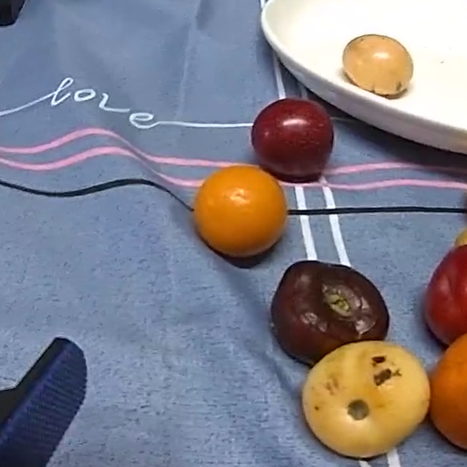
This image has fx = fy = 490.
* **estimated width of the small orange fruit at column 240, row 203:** 3.7 centimeters
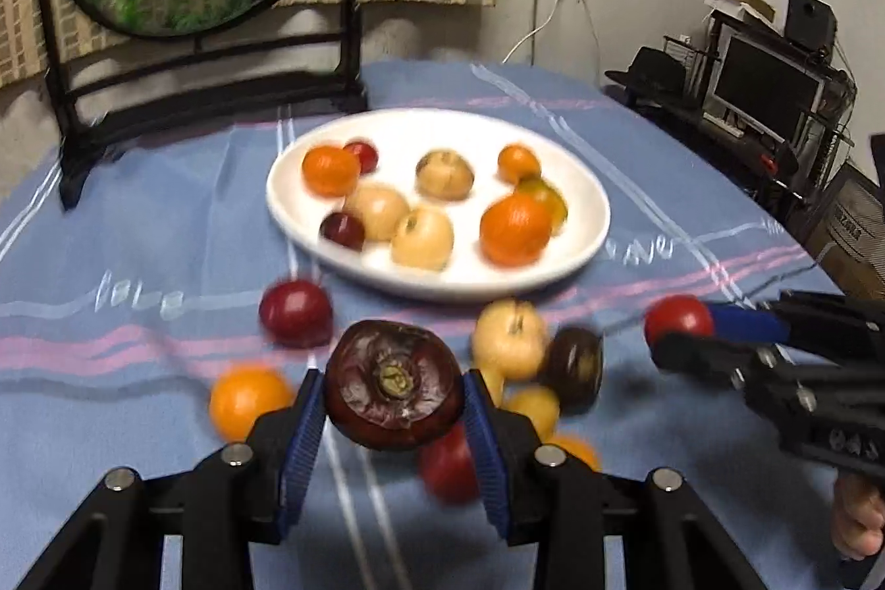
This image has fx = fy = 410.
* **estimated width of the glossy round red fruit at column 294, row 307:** 3.7 centimeters
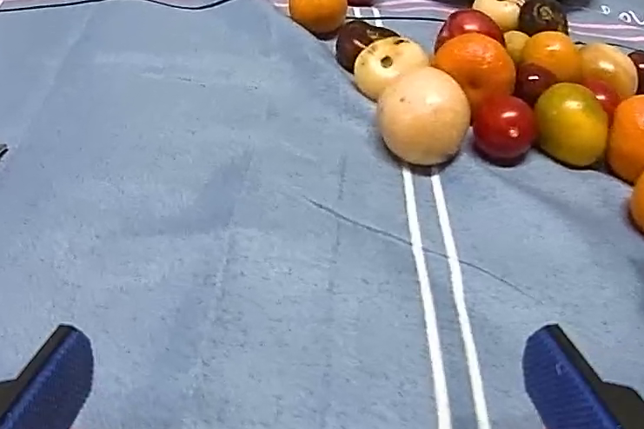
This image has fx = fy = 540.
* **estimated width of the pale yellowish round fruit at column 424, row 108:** 4.2 centimeters
